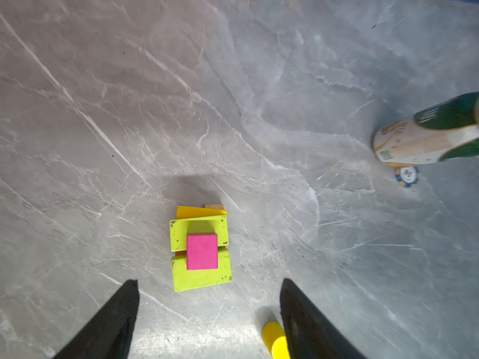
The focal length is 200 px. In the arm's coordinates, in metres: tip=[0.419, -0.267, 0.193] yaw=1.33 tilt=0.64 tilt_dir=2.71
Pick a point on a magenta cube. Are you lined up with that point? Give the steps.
Magenta cube: pixel (203, 242)
Spot straight below the gripper: (193, 250)
Error right in the picture ~ 0.010 m
Error up in the picture ~ 0.007 m
Picture right, in the arm's axes = (cos(yaw), sin(yaw)) = (cos(1.33), sin(1.33)) = (0.238, 0.971)
Picture up, in the arm's axes = (-sin(yaw), cos(yaw)) = (-0.971, 0.238)
Move = error right * picture right + error up * picture up = 0.010 * (0.238, 0.971) + 0.007 * (-0.971, 0.238) = (-0.004, 0.011) m
Target = tip + move = (0.419, -0.267) + (-0.004, 0.011) = (0.415, -0.256) m
Length of the move = sqrt((-0.004)**2 + 0.011**2) = 0.012 m
Lined up (within 0.02 m)? 0.012 < 0.02, so yes
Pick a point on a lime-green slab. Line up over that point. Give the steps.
Lime-green slab: pixel (213, 223)
Spot straight below the gripper: (193, 250)
Error right in the picture ~ 0.022 m
Error up in the picture ~ 0.022 m
Picture right, in the arm's axes = (cos(yaw), sin(yaw)) = (cos(1.33), sin(1.33)) = (0.238, 0.971)
Picture up, in the arm's axes = (-sin(yaw), cos(yaw)) = (-0.971, 0.238)
Move = error right * picture right + error up * picture up = 0.022 * (0.238, 0.971) + 0.022 * (-0.971, 0.238) = (-0.016, 0.027) m
Target = tip + move = (0.419, -0.267) + (-0.016, 0.027) = (0.403, -0.240) m
Length of the move = sqrt((-0.016)**2 + 0.027**2) = 0.031 m
Lined up before the move (within 0.02 m)? 0.031 >= 0.02, so no
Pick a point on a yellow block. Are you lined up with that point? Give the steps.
Yellow block: pixel (185, 212)
Spot straight below the gripper: (193, 250)
Error right in the picture ~ -0.007 m
Error up in the picture ~ 0.033 m
Picture right, in the arm's axes = (cos(yaw), sin(yaw)) = (cos(1.33), sin(1.33)) = (0.238, 0.971)
Picture up, in the arm's axes = (-sin(yaw), cos(yaw)) = (-0.971, 0.238)
Move = error right * picture right + error up * picture up = -0.007 * (0.238, 0.971) + 0.033 * (-0.971, 0.238) = (-0.034, 0.001) m
Target = tip + move = (0.419, -0.267) + (-0.034, 0.001) = (0.385, -0.266) m
Length of the move = sqrt((-0.034)**2 + 0.001**2) = 0.034 m
Lined up (within 0.02 m)? 0.034 >= 0.02, so no
